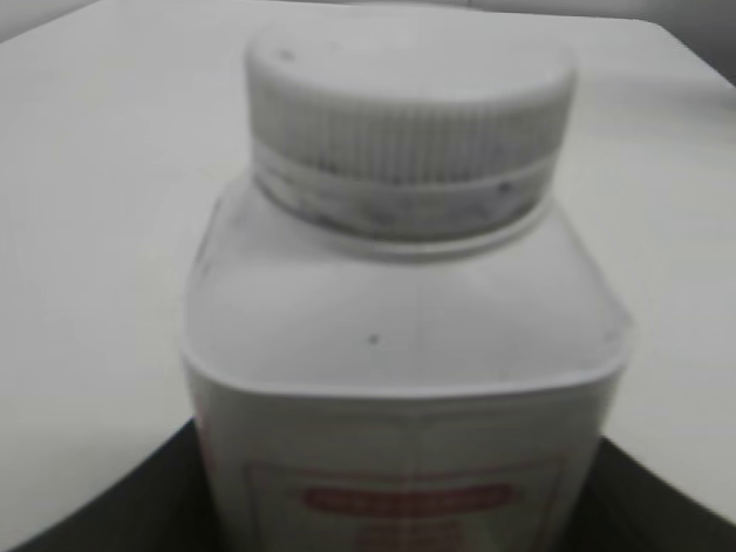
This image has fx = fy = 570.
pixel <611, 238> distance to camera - 0.267 m
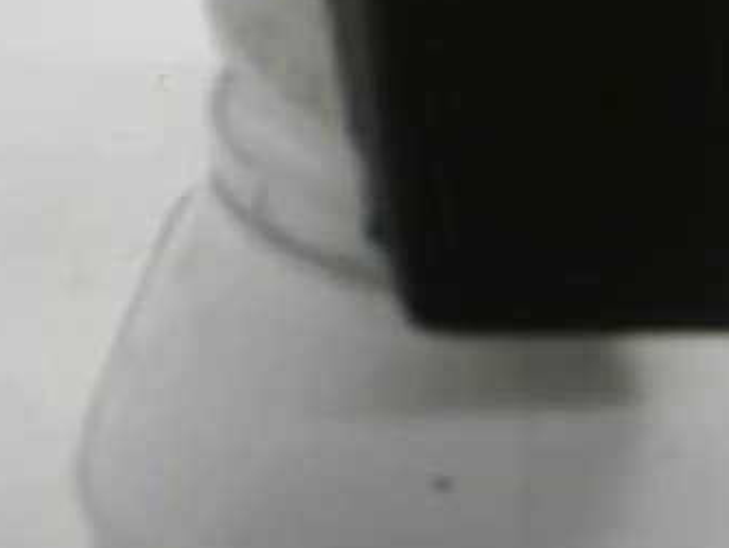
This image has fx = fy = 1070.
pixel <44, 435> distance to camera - 0.214 m
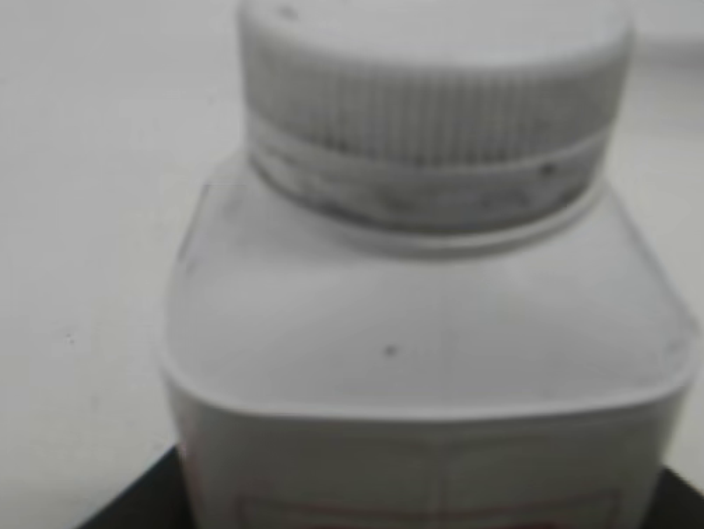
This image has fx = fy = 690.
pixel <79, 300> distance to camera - 0.227 m
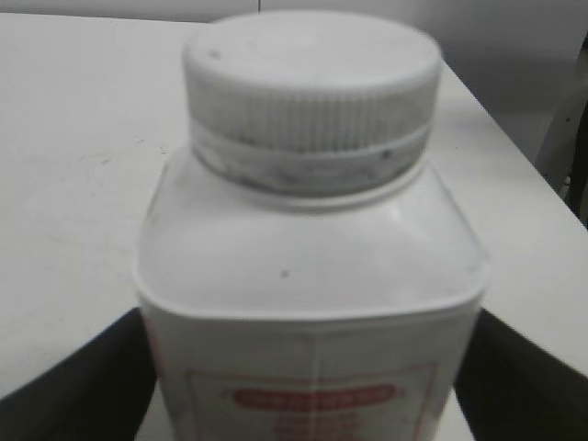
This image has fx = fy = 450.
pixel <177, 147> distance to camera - 0.295 m
